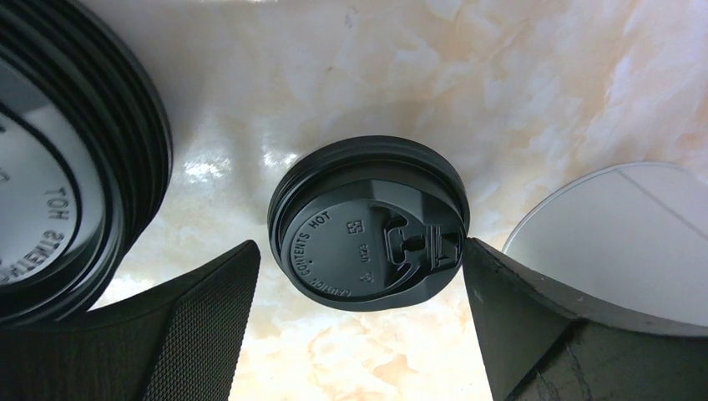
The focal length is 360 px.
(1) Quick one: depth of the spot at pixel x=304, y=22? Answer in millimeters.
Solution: 113
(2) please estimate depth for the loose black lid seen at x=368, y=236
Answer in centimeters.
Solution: 13.9
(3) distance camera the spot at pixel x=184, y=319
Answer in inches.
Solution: 3.4
